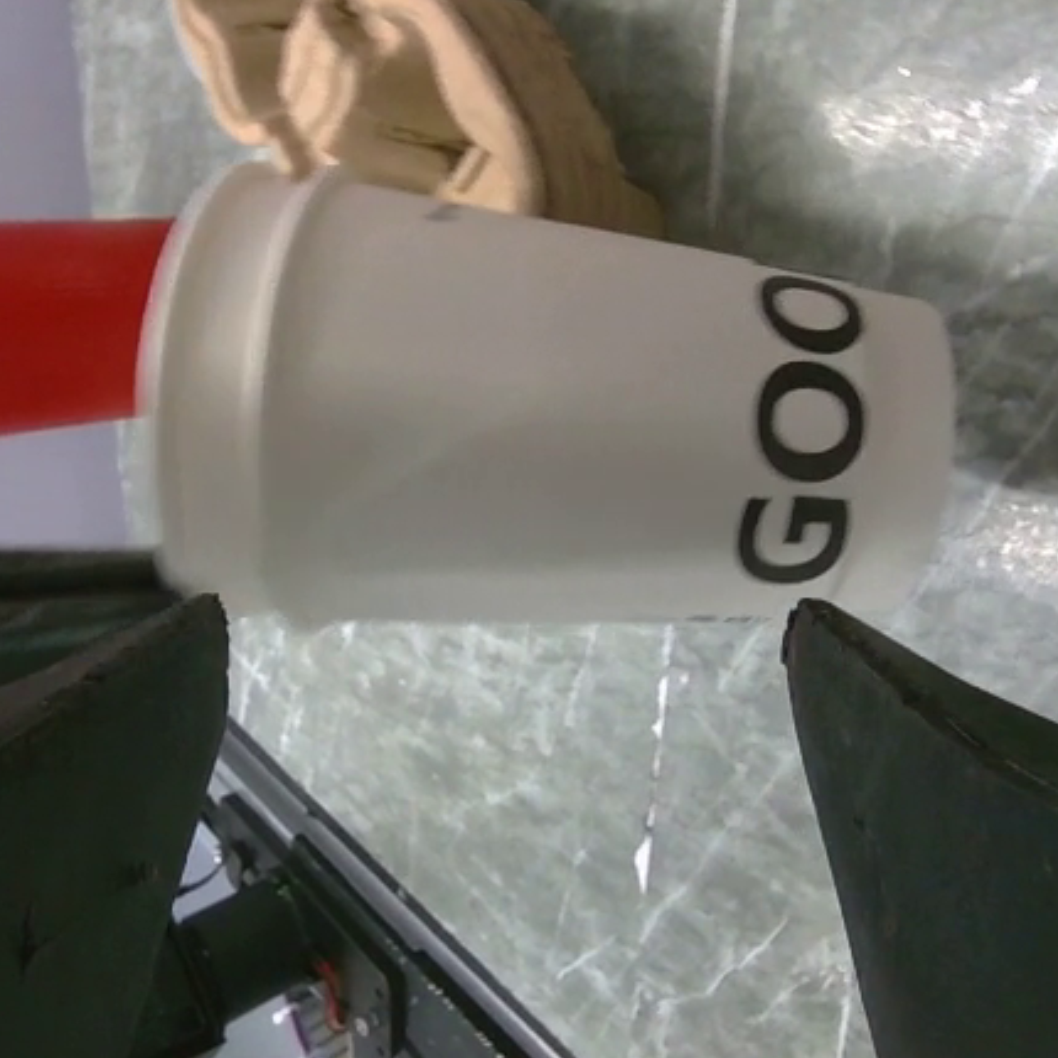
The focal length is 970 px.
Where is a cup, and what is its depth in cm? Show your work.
Location: (431, 412)
Endpoints: (141, 364), (940, 512)
Size in the image = sqrt((940 - 141)**2 + (512 - 364)**2) = 813 px
Physical size ~ 12.9 cm
Distance = focal length * physical size / size in the image = 970 * 12.9 / 813 = 15.4 cm
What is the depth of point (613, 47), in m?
0.276
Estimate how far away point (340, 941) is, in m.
0.520
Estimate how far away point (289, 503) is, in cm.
14.6
